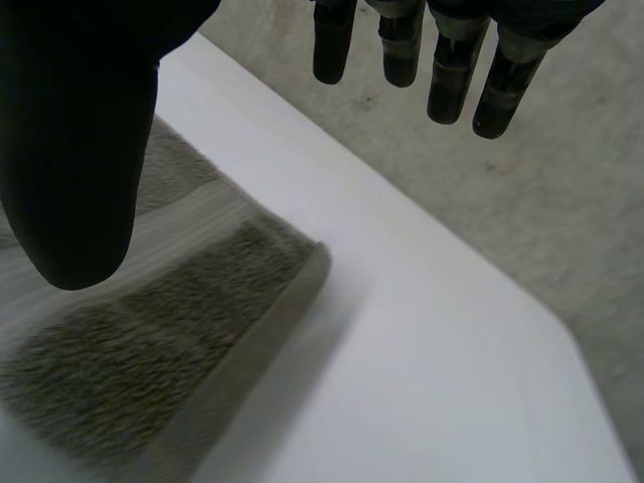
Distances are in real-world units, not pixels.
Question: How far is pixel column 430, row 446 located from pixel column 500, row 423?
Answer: Roughly 9.2 cm

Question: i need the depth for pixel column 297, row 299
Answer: Roughly 25.3 cm

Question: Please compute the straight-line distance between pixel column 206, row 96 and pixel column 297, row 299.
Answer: Roughly 30.0 cm

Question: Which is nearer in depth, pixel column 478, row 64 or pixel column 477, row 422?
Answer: Pixel column 477, row 422

